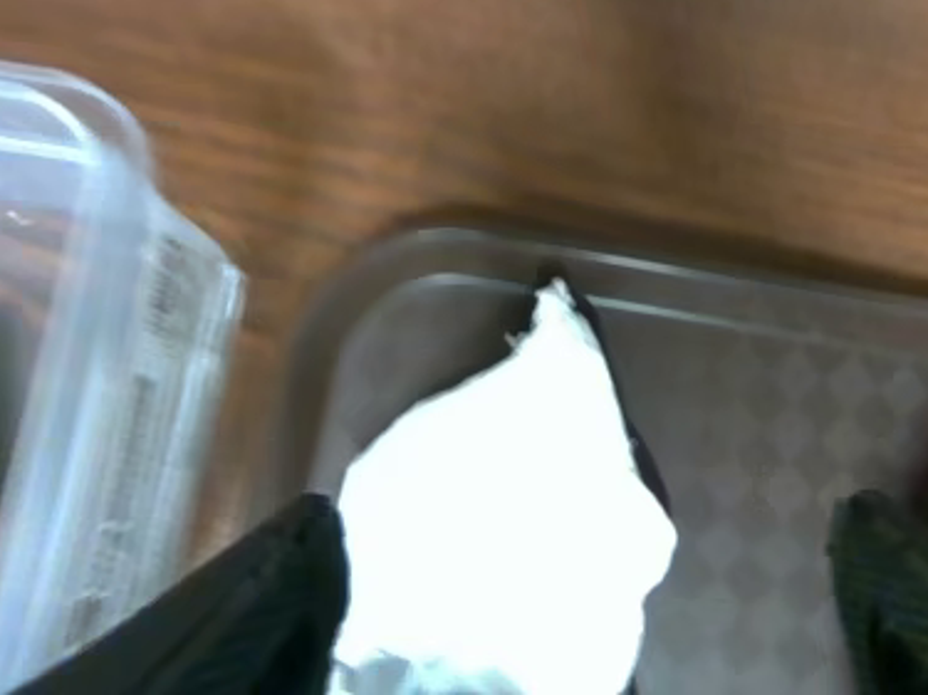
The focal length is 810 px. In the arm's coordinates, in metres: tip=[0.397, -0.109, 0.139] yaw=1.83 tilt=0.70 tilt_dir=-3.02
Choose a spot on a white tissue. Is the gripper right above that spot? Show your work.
White tissue: at (508, 523)
Spot straight below the gripper: (527, 485)
Offset right in the image ≈ -0.004 m
Offset up in the image ≈ -0.009 m
Image right, in the arm's axes = (cos(yaw), sin(yaw)) = (cos(1.83), sin(1.83)) = (-0.256, 0.967)
Image up, in the arm's axes = (-sin(yaw), cos(yaw)) = (-0.967, -0.256)
Move = offset right · image right + offset up · image up = -0.004 · (-0.256, 0.967) + (-0.009) · (-0.967, -0.256) = (0.010, -0.002) m
Goal = tip + move = (0.397, -0.109) + (0.010, -0.002) = (0.407, -0.111) m
Distance to move = √(0.010² + (-0.002)²) = 0.010 m
Lined up (within 0.02 m)? 0.010 < 0.02, so yes
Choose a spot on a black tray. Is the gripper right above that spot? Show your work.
Black tray: at (815, 389)
Spot straight below the gripper: (527, 485)
Offset right in the image ≈ 0.089 m
Offset up in the image ≈ 0.027 m
Image right, in the arm's axes = (cos(yaw), sin(yaw)) = (cos(1.83), sin(1.83)) = (-0.256, 0.967)
Image up, in the arm's axes = (-sin(yaw), cos(yaw)) = (-0.967, -0.256)
Move = offset right · image right + offset up · image up = 0.089 · (-0.256, 0.967) + 0.027 · (-0.967, -0.256) = (-0.049, 0.079) m
Goal = tip + move = (0.397, -0.109) + (-0.049, 0.079) = (0.348, -0.030) m
Distance to move = √((-0.049)² + 0.079²) = 0.093 m
Lined up (within 0.02 m)? 0.093 ≥ 0.02, so no
